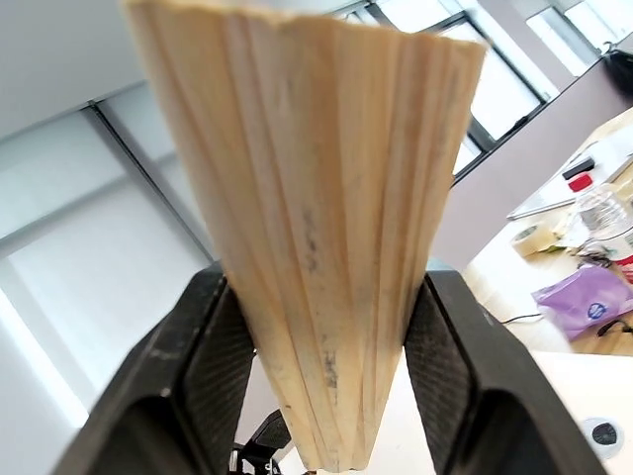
Operator: How much farther from the camera is the point at 601,245 than the point at 379,378?
Robot: It's 15.0 inches farther away.
Operator: Depth comparison between the point at 246,275 and the point at 569,291: which is farther?
Robot: Farther: the point at 569,291
Operator: what depth is the point at 208,107 at
Robot: The depth is 2.0 inches.
Operator: Now find how far the point at 352,317 is from the point at 246,275.
Robot: It comes to 1.0 inches.
